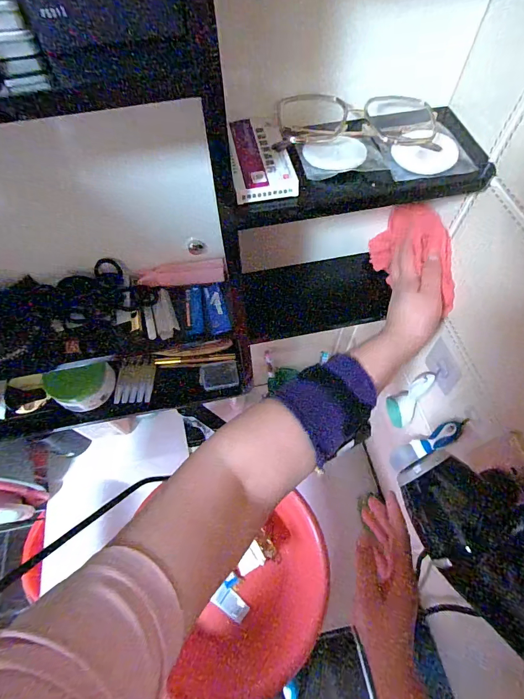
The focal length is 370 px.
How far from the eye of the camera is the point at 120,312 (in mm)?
441

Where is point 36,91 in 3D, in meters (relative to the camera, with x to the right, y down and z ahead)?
(-0.141, -0.161, 0.228)

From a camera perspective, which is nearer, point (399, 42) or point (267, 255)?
point (399, 42)

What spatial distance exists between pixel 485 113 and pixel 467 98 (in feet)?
0.11

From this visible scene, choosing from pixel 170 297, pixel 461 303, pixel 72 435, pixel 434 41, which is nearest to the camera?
pixel 434 41

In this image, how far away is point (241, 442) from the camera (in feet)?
1.01

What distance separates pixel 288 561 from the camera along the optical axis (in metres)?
0.71

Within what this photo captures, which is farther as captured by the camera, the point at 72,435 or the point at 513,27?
the point at 72,435

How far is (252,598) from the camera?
2.357ft

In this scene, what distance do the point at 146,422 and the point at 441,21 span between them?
0.85 metres

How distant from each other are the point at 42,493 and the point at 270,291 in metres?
0.75

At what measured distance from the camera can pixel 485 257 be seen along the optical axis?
357 mm

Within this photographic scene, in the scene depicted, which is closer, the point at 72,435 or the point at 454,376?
the point at 454,376

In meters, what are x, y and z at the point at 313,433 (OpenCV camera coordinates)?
(0.052, 0.084, 0.364)

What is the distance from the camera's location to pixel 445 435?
0.46m

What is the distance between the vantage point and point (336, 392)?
0.37 m

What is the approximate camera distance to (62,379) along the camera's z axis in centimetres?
57.5

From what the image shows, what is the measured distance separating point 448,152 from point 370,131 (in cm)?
7.0

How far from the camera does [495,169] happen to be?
0.32 meters

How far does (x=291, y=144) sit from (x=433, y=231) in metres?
0.20

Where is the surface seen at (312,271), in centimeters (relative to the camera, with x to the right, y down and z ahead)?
(7.1, -10.9, 51.2)

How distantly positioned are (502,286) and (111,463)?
0.87m

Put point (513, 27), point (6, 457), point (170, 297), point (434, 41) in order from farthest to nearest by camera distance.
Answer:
1. point (6, 457)
2. point (170, 297)
3. point (434, 41)
4. point (513, 27)
